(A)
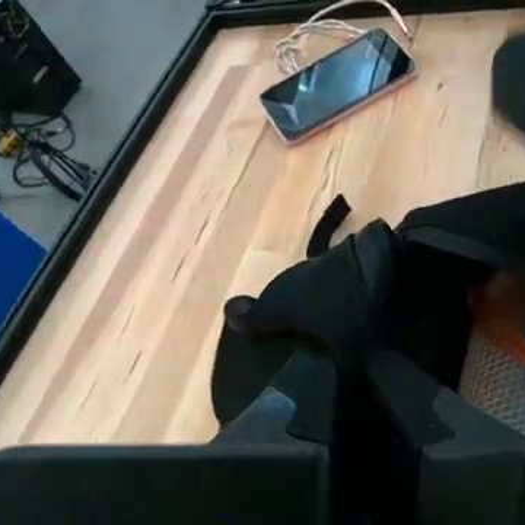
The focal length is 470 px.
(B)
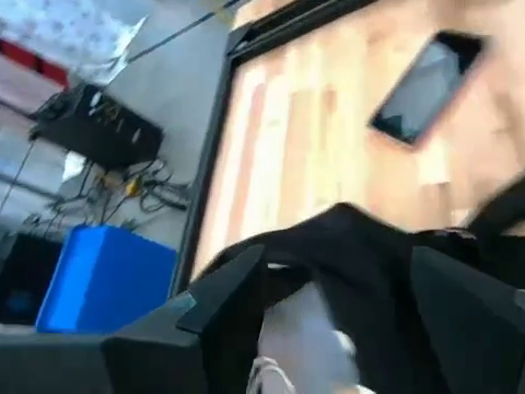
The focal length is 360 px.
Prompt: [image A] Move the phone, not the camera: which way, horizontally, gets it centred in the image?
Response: Left.

